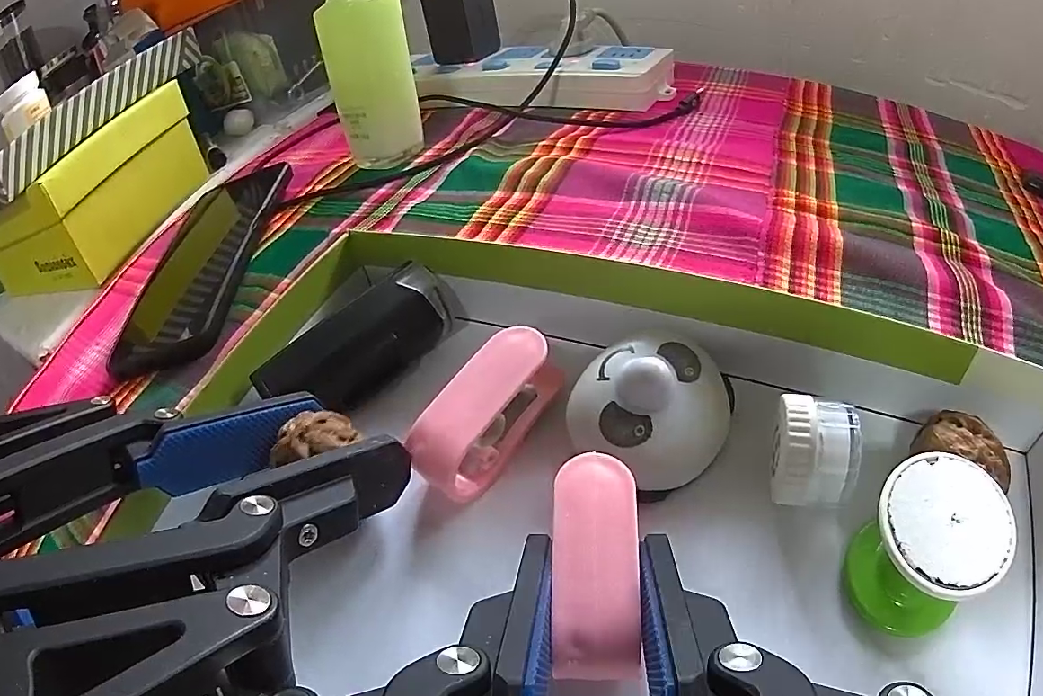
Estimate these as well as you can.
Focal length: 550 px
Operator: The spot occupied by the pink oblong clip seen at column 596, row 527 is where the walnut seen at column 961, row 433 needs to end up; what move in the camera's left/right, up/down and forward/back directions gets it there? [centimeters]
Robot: 9.2 cm left, 1.8 cm down, 0.7 cm back.
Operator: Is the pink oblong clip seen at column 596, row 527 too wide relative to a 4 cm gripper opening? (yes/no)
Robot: No.
